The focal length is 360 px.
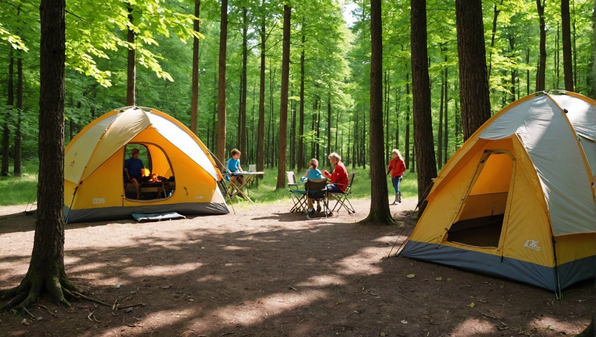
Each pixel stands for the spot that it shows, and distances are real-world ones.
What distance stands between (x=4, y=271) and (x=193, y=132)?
7.90 metres

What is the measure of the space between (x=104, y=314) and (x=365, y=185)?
13991 millimetres

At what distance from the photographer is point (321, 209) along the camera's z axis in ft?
34.6

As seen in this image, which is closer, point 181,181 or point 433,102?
point 181,181

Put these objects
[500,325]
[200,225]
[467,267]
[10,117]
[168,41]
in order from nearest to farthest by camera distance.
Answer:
[500,325], [467,267], [200,225], [10,117], [168,41]

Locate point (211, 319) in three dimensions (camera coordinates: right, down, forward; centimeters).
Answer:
(-79, 138, 333)

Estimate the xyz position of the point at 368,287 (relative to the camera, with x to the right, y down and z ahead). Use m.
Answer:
(0.82, 1.39, 4.27)

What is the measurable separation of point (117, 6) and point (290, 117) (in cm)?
2423

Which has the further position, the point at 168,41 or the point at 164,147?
the point at 168,41

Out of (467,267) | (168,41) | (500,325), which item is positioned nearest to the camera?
(500,325)

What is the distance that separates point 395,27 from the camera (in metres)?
13.1

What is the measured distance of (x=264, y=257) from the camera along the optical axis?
18.0ft

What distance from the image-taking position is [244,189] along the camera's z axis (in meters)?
13.9

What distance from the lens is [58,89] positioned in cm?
353

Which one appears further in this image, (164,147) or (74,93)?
(74,93)

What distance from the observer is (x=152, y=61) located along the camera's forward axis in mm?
6668

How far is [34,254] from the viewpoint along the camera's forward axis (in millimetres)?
3549

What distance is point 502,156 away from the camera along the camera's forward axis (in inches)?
246

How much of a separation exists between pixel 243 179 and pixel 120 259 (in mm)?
6947

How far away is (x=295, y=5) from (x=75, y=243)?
9.86 m

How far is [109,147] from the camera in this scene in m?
8.12

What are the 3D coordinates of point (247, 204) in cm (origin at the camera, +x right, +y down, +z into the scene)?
(-149, 107, 1069)

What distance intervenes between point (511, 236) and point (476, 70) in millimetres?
3063
